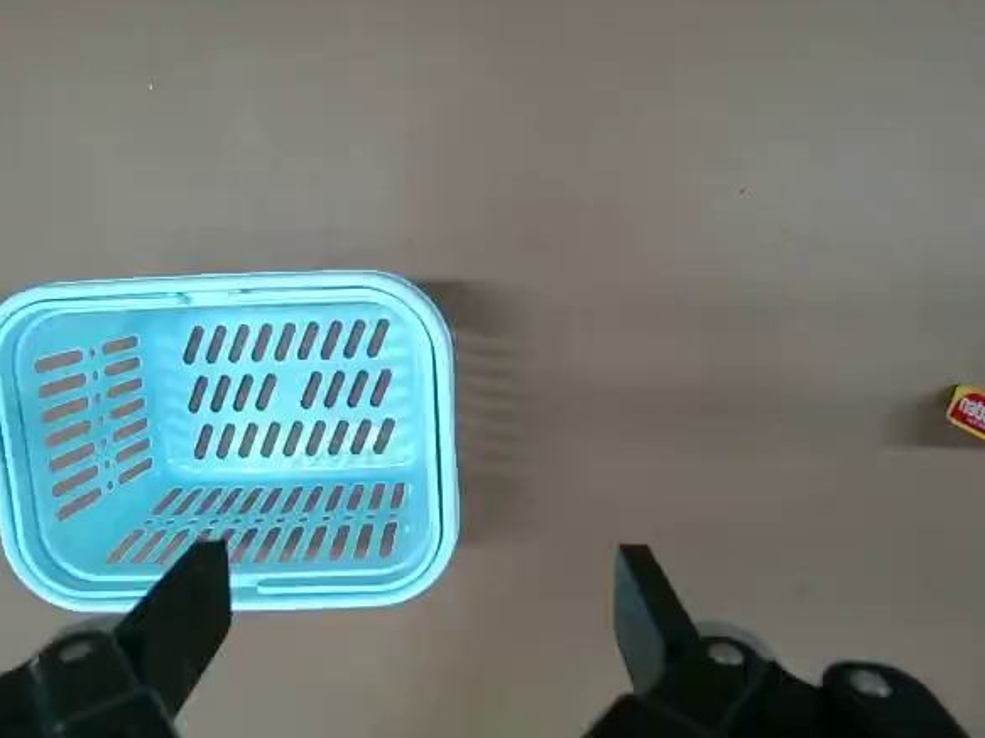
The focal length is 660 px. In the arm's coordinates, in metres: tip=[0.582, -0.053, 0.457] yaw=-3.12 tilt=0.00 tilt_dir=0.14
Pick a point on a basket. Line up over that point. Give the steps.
Basket: at (21, 436)
Spot straight below the gripper: (461, 334)
Offset right in the picture ≈ -0.308 m
Offset up in the picture ≈ -0.052 m
Picture right, in the arm's axes = (cos(yaw), sin(yaw)) = (cos(-3.12), sin(-3.12)) = (-1.000, -0.022)
Picture up, in the arm's axes = (-sin(yaw), cos(yaw)) = (0.022, -1.000)
Move = offset right × picture right + offset up × picture up = -0.308 × (-1.000, -0.022) + (-0.052) × (0.022, -1.000) = (0.307, 0.059) m
Target = tip + move = (0.582, -0.053) + (0.307, 0.059) = (0.889, 0.006) m
Distance to move = √(0.307² + 0.059²) = 0.313 m
Already lined up (within 0.02 m)? 0.313 ≥ 0.02, so no
